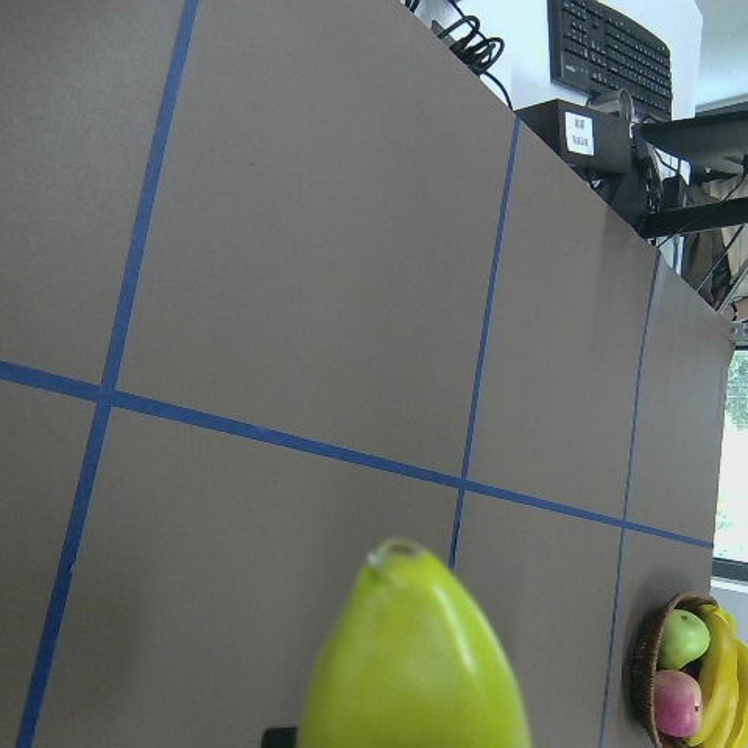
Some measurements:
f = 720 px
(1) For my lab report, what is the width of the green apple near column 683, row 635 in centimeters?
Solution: Approx. 6.4 centimeters
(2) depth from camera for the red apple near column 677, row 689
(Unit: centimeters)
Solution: Approx. 96.5 centimeters
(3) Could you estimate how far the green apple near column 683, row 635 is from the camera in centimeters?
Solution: Approx. 99.7 centimeters
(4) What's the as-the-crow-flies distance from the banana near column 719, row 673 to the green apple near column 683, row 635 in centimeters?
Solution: Approx. 7.5 centimeters
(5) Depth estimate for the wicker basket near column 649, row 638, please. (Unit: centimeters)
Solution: Approx. 100.5 centimeters
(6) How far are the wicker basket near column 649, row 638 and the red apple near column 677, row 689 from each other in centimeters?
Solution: Approx. 7.1 centimeters
